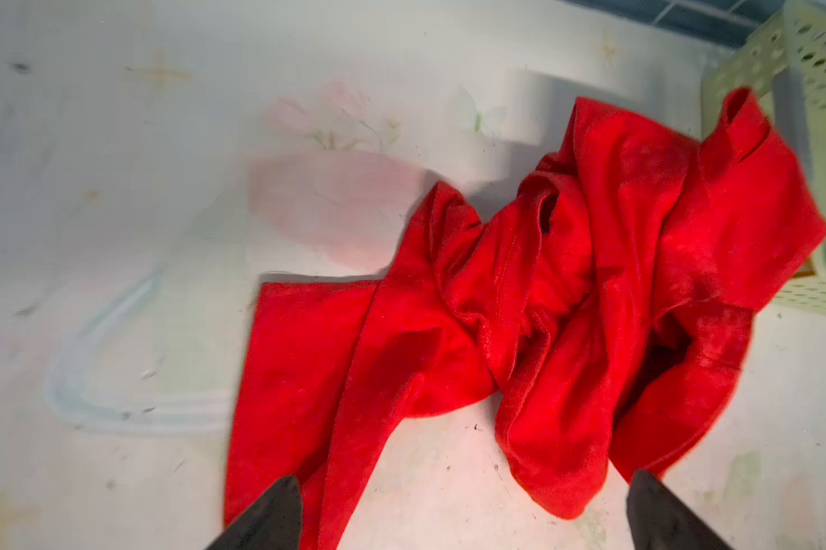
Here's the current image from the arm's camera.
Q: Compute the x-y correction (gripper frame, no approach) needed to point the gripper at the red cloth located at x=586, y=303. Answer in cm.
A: right: 7.5 centimetres, down: 4.8 centimetres
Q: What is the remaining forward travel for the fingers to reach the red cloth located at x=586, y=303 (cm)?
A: about 13.6 centimetres
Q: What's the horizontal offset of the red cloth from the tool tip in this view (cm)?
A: right: 7.5 centimetres
